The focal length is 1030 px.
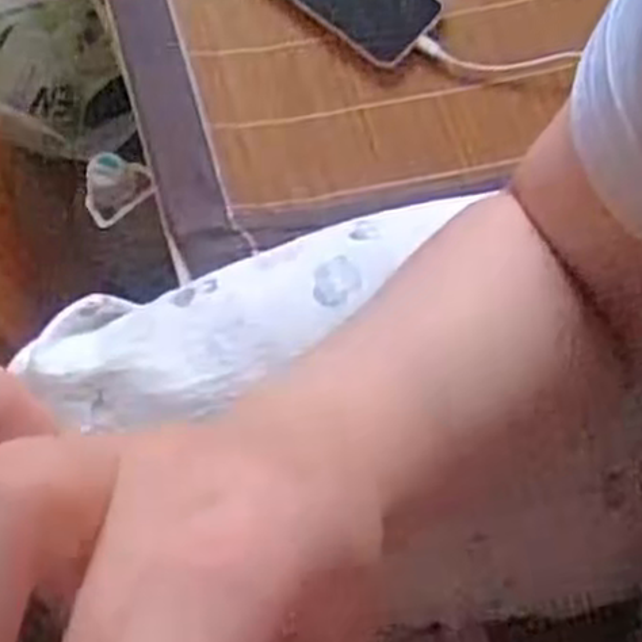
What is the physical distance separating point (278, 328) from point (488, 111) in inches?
13.15

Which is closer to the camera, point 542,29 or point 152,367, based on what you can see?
point 152,367

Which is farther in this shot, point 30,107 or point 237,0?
point 30,107

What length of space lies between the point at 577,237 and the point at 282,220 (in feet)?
1.141

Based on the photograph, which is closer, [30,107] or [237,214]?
[237,214]

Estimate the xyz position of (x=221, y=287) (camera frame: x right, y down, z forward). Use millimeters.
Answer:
(-49, -16, 503)

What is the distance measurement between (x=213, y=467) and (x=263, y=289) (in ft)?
1.000

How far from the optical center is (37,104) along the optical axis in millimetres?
996

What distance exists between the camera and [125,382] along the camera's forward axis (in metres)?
0.467

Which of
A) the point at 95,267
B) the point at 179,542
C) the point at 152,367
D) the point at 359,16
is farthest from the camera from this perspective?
the point at 95,267

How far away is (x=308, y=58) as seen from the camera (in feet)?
2.355

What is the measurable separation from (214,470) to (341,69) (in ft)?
1.853

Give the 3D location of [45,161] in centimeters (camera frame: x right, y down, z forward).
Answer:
(-28.1, -16.1, 102.8)

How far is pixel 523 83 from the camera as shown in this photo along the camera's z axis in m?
0.737

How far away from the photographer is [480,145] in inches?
29.49

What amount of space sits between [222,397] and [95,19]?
0.661m

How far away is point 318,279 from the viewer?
496mm

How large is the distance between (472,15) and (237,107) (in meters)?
0.186

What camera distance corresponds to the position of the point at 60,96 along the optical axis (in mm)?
1008

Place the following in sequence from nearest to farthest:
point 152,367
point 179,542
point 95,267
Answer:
point 179,542 < point 152,367 < point 95,267

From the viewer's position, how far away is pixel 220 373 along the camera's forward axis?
47.0 centimetres

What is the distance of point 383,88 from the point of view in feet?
2.389

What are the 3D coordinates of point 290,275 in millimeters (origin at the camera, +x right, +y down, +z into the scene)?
(-15, -22, 502)
